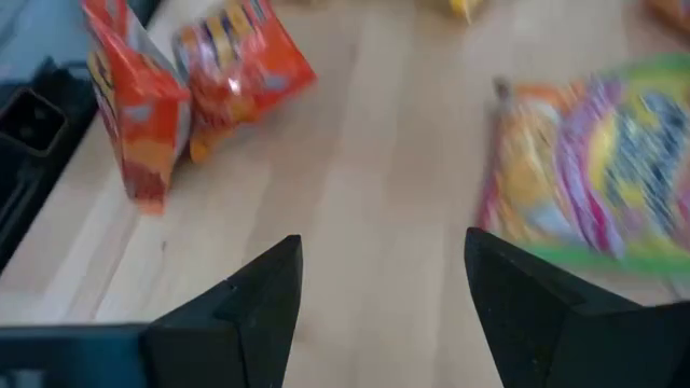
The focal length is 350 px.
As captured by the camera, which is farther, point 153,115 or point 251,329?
point 153,115

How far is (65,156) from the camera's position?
0.301 meters

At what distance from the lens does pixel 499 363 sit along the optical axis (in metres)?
0.086

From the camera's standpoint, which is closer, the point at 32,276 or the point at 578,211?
the point at 578,211

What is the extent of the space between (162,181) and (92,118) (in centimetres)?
13.3

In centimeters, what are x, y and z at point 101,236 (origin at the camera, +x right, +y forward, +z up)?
(-18.6, 26.6, -3.3)

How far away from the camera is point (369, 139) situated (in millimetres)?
280

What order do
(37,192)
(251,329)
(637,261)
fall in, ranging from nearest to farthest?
(251,329), (637,261), (37,192)

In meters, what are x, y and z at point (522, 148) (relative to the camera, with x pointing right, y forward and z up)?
(0.116, 0.225, 0.029)

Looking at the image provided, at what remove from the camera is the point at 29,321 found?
0.795 feet

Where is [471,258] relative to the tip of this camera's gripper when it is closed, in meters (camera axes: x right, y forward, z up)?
(0.025, -0.012, 0.000)

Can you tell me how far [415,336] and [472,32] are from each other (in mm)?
269

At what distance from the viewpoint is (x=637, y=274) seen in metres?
0.216

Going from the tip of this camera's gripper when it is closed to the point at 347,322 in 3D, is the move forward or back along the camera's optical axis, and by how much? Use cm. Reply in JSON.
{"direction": "forward", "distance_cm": 11.3}

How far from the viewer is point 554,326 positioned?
0.066 m

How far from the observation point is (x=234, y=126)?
269 millimetres

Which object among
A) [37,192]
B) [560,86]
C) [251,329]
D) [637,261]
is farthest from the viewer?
[37,192]

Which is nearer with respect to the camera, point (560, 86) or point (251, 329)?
point (251, 329)

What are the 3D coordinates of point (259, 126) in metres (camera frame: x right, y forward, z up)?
(-0.072, 0.297, 0.057)

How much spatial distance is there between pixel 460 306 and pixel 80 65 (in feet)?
1.307

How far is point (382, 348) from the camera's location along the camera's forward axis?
214mm

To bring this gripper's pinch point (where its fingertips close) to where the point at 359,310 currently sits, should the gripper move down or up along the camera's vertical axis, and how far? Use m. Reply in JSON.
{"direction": "down", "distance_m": 0.057}

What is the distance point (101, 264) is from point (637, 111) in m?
0.371

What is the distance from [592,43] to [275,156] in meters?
0.289

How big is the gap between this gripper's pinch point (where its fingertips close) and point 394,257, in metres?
0.133

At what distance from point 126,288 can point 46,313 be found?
58 millimetres

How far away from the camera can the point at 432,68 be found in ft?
1.001
